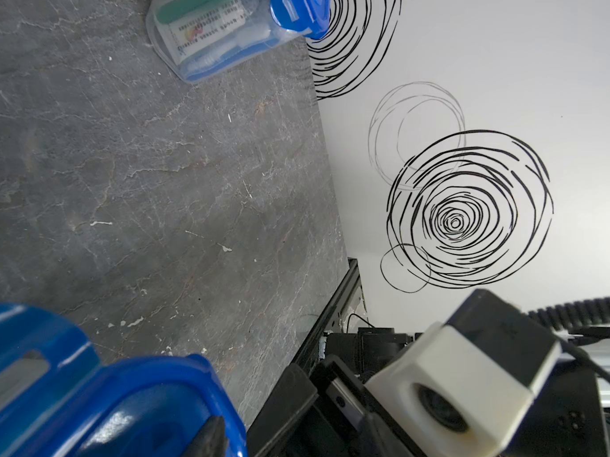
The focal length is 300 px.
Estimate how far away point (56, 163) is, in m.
0.193
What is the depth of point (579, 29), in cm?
48.7
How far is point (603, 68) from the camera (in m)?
0.490
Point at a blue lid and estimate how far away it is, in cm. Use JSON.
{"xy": [298, 3], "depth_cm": 21.1}
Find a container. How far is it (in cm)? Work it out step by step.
Location: (209, 25)
Edge pixels: (148, 34), (325, 34)
Size in pixels = 325 − 148 = 177 px
Actual size ≈ 15.6 cm
Distance from the camera = focal length × actual size / size in pixels = 300 × 15.6 / 177 = 26.4 cm
